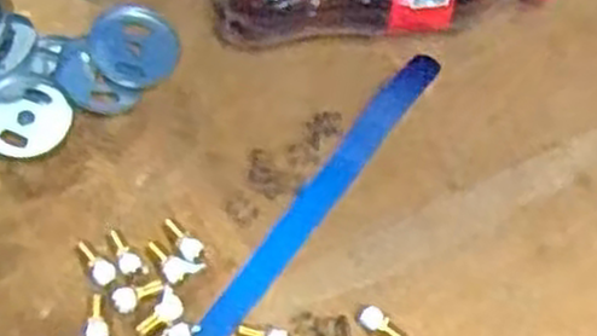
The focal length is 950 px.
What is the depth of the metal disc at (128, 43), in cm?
54.5
